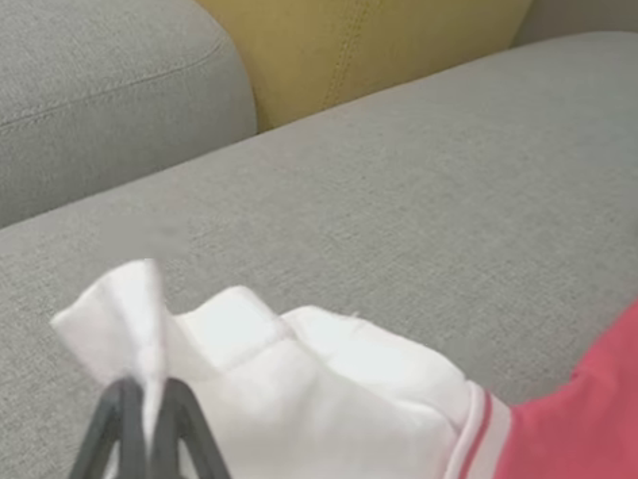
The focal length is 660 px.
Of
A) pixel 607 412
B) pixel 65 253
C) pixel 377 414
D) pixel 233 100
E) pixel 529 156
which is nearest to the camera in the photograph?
pixel 377 414

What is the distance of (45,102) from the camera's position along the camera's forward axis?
0.42m

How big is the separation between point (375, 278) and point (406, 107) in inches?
7.33

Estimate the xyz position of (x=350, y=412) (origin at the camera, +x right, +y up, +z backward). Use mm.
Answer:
(8, -41, -159)

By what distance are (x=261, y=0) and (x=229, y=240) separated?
0.36m

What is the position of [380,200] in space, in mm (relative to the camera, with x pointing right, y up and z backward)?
(27, 17, -339)

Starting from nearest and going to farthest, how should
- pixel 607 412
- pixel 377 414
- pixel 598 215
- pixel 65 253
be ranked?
pixel 377 414 < pixel 607 412 < pixel 65 253 < pixel 598 215

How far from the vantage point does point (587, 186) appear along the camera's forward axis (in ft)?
1.26

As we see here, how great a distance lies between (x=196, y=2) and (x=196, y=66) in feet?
0.49

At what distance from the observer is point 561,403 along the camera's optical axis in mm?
227

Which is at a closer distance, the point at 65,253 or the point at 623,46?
the point at 65,253

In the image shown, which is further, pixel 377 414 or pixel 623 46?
pixel 623 46

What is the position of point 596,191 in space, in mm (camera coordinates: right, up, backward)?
(135, 22, -381)

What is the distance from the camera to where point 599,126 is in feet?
1.49

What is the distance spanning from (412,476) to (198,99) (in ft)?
1.34

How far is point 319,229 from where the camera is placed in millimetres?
311

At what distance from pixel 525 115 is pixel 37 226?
29.9 cm

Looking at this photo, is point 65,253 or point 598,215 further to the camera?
point 598,215

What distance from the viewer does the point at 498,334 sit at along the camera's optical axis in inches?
10.82

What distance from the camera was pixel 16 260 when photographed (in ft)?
0.88

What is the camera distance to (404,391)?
0.587 ft

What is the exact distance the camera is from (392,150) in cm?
38.7

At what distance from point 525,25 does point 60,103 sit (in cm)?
54.2
